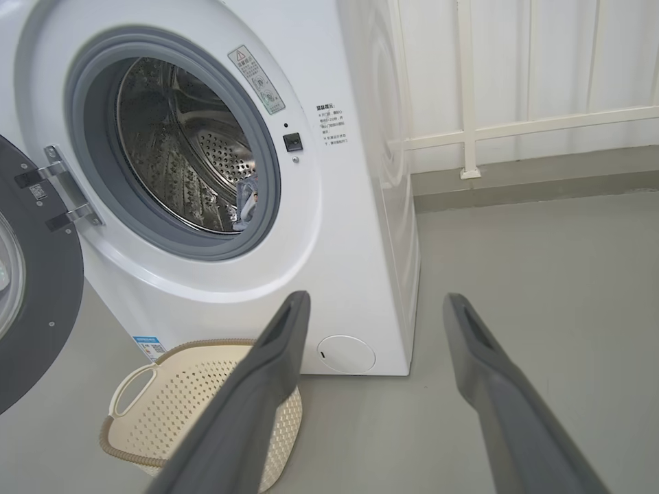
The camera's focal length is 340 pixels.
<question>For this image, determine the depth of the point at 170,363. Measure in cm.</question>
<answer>64.0 cm</answer>
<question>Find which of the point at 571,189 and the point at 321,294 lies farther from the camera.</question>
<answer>The point at 571,189</answer>
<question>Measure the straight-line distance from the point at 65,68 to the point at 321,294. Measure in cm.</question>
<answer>45.2 cm</answer>
